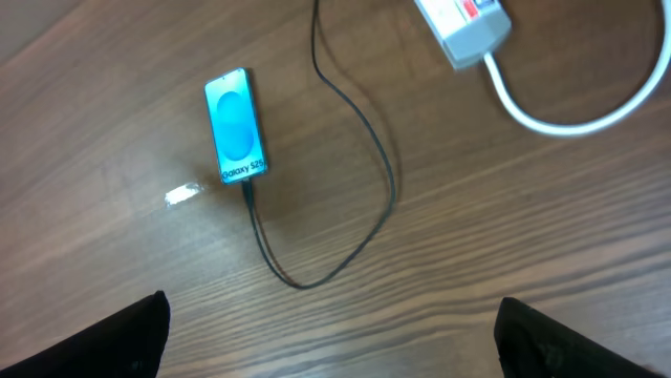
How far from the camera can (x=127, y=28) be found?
20.89 inches

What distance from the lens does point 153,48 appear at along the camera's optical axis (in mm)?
511

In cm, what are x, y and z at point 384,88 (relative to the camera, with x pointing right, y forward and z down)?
(6.1, 39.6, -11.6)

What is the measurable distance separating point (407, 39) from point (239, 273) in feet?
1.158

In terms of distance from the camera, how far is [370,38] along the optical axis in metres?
0.405

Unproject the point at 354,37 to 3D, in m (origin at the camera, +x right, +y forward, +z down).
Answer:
(0.028, 0.412, -0.183)

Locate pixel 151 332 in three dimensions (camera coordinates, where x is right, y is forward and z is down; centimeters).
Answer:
(-4.6, 8.6, 3.7)

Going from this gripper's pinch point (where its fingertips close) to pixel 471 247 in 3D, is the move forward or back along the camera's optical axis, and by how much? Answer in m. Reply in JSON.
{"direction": "forward", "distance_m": 0.262}

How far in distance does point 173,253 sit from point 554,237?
1.527 ft

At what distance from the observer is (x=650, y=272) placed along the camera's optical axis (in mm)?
309

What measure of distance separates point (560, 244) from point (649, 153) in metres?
0.114

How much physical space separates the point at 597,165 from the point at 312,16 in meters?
0.358

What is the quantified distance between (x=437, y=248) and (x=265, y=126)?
0.258 metres

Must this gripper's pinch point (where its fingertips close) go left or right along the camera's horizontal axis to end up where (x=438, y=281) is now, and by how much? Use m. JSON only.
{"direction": "right", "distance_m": 0.115}

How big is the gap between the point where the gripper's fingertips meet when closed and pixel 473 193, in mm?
305

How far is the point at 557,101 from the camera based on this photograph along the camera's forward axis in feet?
1.115

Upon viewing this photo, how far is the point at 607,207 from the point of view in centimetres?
32.2

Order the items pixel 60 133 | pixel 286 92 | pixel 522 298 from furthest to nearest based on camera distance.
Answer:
pixel 60 133 → pixel 286 92 → pixel 522 298

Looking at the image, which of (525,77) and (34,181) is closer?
(525,77)

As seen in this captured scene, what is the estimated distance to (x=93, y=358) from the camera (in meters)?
0.066

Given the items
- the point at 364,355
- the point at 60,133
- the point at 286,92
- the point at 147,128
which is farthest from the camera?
the point at 60,133

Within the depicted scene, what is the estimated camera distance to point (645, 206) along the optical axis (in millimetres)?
313

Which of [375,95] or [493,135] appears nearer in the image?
[493,135]

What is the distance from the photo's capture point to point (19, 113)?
1.969 ft

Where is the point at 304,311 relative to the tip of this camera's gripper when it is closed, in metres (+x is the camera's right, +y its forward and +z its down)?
(-0.033, 0.314, 0.113)

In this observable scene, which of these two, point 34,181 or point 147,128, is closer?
point 147,128

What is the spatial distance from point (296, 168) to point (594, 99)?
0.323 metres
